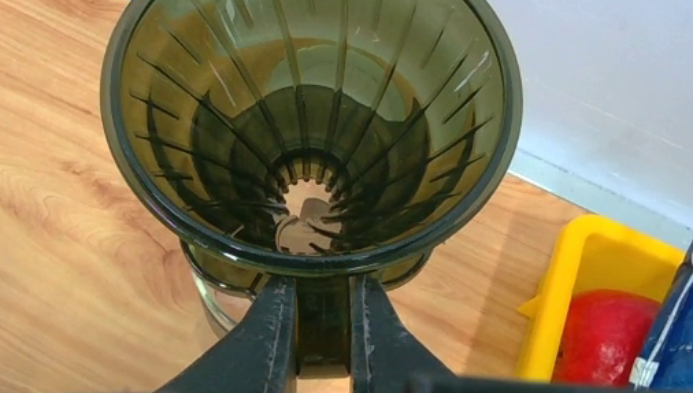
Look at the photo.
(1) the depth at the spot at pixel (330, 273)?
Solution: 13.3 centimeters, roughly.
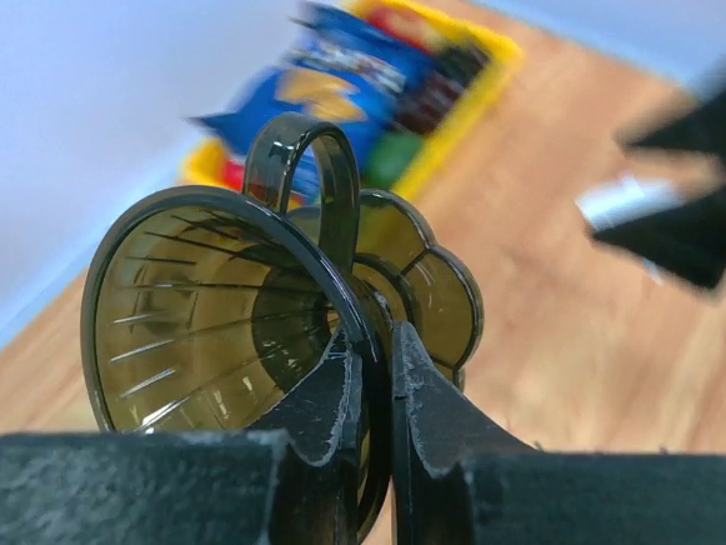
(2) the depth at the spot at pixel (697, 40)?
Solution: 69.5 centimeters, roughly.
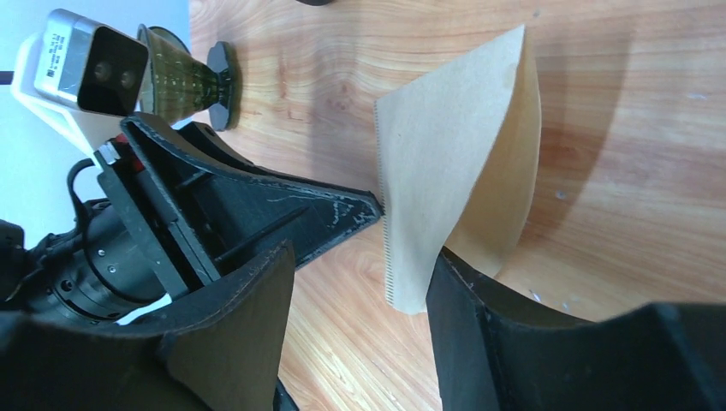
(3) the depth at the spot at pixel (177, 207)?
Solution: 16.5 centimeters, roughly.
